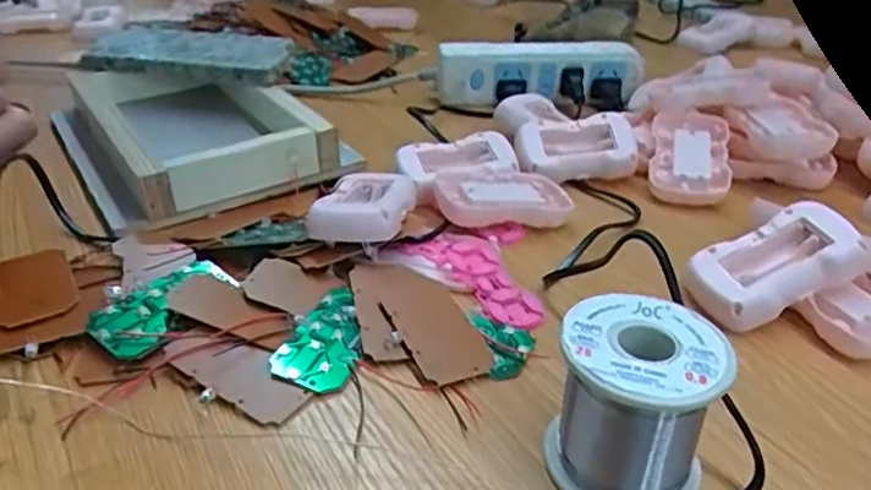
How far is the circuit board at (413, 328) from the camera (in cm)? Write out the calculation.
Edges: (354, 300), (491, 353)
Real size ≈ 7.7 cm
Size in the image = √((491 − 354)² + (353 − 300)²) = 147 px
Focal length ≈ 700 px
Depth = focal length × real size / size in the image = 700 × 7.7 / 147 = 36.7 cm
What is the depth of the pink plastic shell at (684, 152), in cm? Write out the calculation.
Edges: (690, 110), (691, 206)
Real size ≈ 7.1 cm
Size in the image = √((691 − 690)² + (206 − 110)²) = 96 px
Depth = focal length × real size / size in the image = 700 × 7.1 / 96 = 51.8 cm
